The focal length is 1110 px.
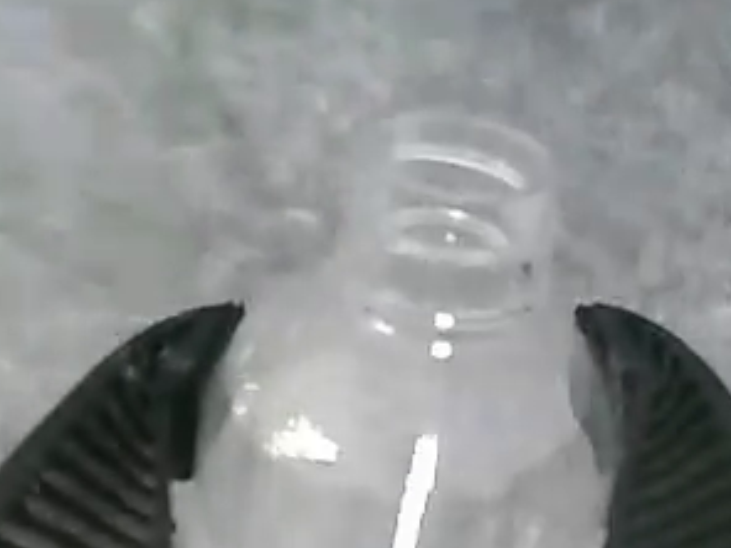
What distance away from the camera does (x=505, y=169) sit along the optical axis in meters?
0.203

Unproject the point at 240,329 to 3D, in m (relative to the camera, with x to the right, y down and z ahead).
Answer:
(-0.014, 0.006, 0.124)

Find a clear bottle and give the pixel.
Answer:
[428, 403]

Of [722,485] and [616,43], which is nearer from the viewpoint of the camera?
[722,485]

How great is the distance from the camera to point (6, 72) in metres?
0.195

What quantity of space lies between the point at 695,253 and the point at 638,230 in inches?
0.49

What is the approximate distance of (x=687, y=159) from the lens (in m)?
0.204

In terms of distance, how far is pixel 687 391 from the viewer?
113 mm

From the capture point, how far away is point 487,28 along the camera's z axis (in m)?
0.193

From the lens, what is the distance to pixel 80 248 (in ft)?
0.678

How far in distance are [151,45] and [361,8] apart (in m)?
0.037

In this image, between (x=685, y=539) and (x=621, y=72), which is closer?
(x=685, y=539)

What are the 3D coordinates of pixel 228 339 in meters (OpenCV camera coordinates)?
(-0.015, 0.007, 0.123)

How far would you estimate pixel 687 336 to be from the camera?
8.55 inches

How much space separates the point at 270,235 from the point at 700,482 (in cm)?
11.9

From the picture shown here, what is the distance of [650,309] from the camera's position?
21.5 cm

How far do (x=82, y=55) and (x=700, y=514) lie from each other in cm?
13.7
